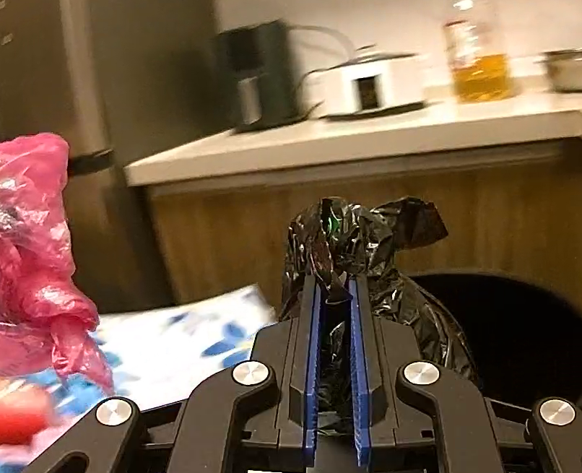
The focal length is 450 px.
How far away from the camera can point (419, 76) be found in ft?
3.292

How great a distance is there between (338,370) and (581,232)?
0.786 metres

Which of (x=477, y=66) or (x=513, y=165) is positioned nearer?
(x=513, y=165)

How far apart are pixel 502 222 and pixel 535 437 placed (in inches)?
30.69

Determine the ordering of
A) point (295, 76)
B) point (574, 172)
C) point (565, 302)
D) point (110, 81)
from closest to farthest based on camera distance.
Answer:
point (565, 302) → point (574, 172) → point (110, 81) → point (295, 76)

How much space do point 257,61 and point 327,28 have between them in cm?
27.8

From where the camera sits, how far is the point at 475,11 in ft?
2.969

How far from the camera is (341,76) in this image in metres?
0.987

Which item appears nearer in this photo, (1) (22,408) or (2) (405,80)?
(1) (22,408)

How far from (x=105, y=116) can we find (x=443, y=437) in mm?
1023

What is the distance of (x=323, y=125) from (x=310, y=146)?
204mm

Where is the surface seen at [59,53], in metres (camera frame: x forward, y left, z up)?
(0.823, 0.529, 0.387)

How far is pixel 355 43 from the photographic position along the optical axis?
48.63 inches

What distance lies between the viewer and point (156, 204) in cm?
102.9

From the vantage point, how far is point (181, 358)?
0.483m

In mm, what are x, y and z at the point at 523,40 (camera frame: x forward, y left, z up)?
(1057, -676, 561)

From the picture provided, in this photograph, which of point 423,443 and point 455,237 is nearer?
point 423,443

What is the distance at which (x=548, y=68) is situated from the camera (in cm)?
92.9

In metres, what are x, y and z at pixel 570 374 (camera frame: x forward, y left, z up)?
(0.275, -0.207, -0.113)

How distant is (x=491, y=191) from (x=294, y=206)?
39.0 cm

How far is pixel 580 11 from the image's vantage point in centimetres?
95.6

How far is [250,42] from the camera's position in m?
1.134

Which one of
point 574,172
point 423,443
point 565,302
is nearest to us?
point 423,443
